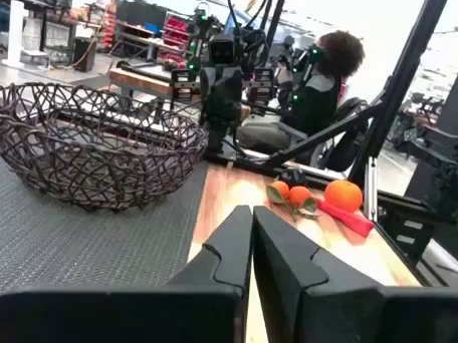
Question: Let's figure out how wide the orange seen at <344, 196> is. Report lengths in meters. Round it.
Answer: I'd put it at 0.07 m.

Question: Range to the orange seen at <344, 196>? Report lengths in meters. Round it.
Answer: Depth: 0.66 m.

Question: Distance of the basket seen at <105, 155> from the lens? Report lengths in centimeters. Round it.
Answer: Looks like 39 cm.

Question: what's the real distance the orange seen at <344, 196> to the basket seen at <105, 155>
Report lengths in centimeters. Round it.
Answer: Around 48 cm.

